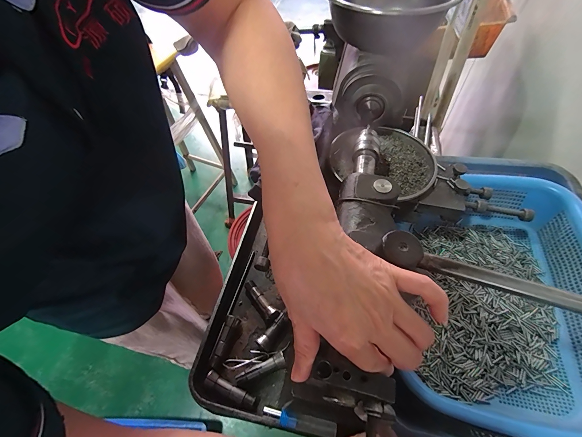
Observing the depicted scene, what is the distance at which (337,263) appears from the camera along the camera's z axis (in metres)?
0.175

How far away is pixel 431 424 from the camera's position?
290mm

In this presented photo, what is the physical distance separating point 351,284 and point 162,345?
53.5cm

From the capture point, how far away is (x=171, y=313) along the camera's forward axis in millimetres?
517

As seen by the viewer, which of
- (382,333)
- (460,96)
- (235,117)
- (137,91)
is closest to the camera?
(382,333)

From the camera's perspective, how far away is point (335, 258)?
0.176 m

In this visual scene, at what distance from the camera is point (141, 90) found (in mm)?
260

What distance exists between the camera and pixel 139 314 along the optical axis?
1.435 ft

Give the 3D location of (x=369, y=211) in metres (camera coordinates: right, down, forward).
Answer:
(0.075, -0.006, 0.274)

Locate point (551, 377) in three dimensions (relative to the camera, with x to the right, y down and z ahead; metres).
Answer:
(0.326, 0.200, 0.358)

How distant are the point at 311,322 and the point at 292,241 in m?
0.052

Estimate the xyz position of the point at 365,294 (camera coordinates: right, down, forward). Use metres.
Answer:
(0.046, 0.047, 0.175)

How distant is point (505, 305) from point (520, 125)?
1.398 meters

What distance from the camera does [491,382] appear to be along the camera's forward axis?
365 millimetres

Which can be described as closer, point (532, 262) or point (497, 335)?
point (497, 335)

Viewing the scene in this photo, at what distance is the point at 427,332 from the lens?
0.603 ft

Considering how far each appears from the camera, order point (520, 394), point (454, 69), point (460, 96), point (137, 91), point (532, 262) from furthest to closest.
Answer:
point (460, 96)
point (454, 69)
point (532, 262)
point (520, 394)
point (137, 91)

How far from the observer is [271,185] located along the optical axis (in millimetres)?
190

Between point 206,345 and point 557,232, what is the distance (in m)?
0.544

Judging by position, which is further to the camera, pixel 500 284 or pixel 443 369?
pixel 443 369

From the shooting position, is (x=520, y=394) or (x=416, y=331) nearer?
(x=416, y=331)

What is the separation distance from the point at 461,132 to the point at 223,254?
1507 millimetres

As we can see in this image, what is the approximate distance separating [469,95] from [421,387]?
5.188 ft
